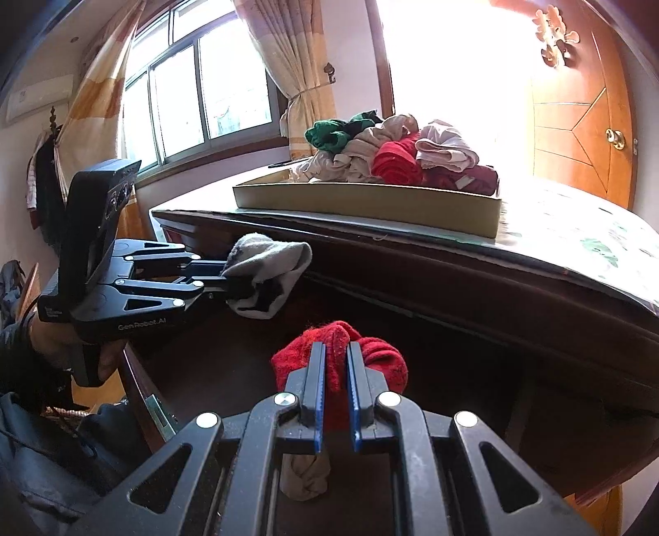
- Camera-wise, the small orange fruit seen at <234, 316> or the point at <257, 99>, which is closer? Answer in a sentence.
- I don't see a small orange fruit.
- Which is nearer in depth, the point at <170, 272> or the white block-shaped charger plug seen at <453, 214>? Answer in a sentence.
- I can't see the white block-shaped charger plug here.
